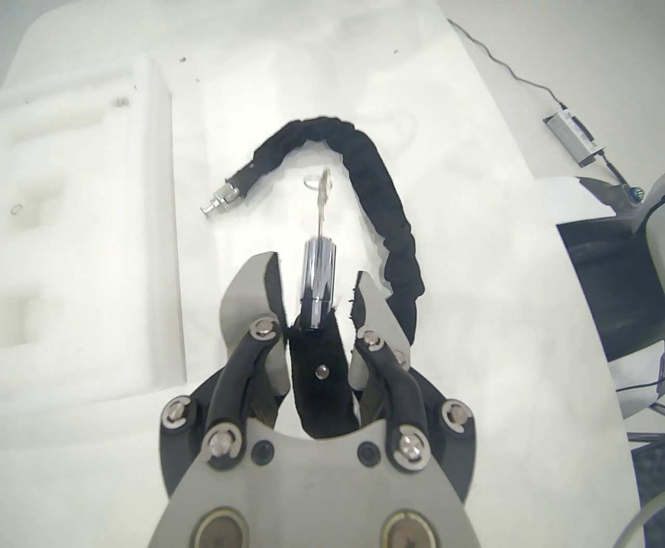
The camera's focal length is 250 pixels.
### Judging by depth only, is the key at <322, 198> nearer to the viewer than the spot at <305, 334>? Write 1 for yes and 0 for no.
0

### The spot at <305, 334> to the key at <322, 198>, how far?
6.2 in

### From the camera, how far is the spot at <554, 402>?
7.5 in

